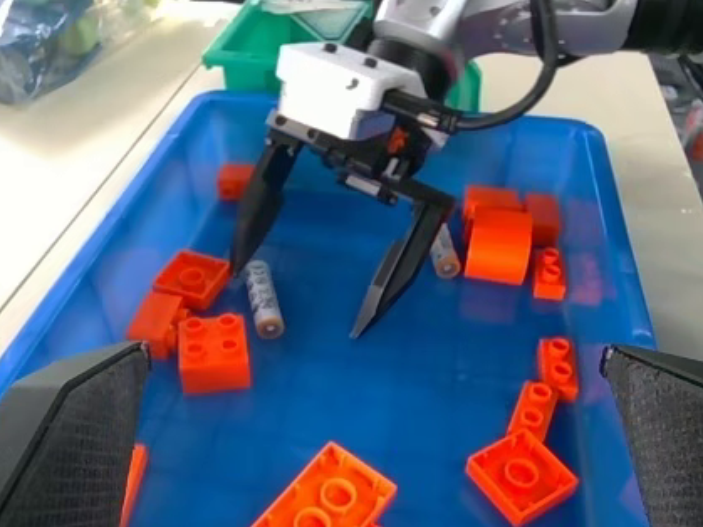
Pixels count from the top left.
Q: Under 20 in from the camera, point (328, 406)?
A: Yes
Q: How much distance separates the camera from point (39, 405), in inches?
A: 2.7
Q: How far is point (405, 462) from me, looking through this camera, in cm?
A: 26.8
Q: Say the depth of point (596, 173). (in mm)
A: 343
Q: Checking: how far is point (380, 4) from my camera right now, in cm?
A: 32.2
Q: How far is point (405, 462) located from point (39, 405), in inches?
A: 8.5
